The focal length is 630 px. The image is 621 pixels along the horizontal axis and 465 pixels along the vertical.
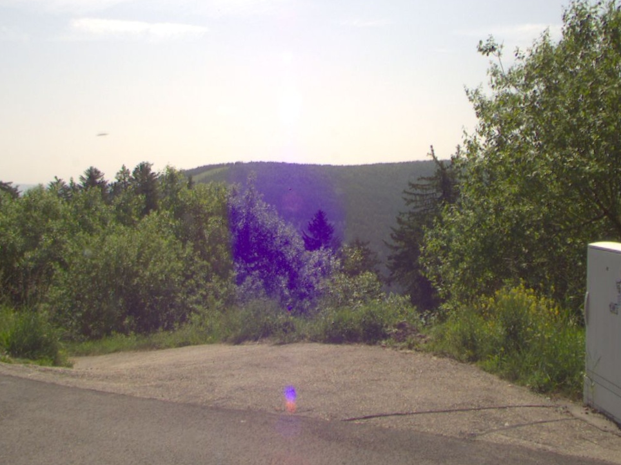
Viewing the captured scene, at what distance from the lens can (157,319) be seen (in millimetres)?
15195

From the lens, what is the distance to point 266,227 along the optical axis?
19.3 meters

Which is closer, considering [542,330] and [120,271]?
[542,330]

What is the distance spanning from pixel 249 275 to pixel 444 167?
47.4 meters

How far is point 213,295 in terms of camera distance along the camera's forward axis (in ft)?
52.5

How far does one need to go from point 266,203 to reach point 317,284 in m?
3.02

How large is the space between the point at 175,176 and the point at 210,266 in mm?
3243

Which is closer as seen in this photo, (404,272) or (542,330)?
(542,330)

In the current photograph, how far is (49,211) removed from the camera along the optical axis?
77.8 feet

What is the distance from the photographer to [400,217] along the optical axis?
65.0m

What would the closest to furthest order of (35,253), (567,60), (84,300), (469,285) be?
(567,60) < (469,285) < (84,300) < (35,253)

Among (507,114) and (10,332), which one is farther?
(507,114)

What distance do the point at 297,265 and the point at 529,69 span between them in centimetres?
1057

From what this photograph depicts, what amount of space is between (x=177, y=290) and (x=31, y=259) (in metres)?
9.34

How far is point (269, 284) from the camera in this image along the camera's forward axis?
18.6m

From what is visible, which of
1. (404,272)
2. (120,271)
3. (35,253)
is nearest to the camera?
(120,271)

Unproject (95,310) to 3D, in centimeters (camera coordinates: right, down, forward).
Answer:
(-505, 177, 1469)

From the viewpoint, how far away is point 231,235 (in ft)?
62.1

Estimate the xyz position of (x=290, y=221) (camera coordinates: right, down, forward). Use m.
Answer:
(-0.68, -0.34, 20.76)

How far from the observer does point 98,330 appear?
46.0 ft

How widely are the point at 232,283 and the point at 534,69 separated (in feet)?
29.1

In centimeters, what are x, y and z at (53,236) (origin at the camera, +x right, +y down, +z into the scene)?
(-924, 14, 2239)

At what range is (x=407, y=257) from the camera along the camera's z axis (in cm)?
5770
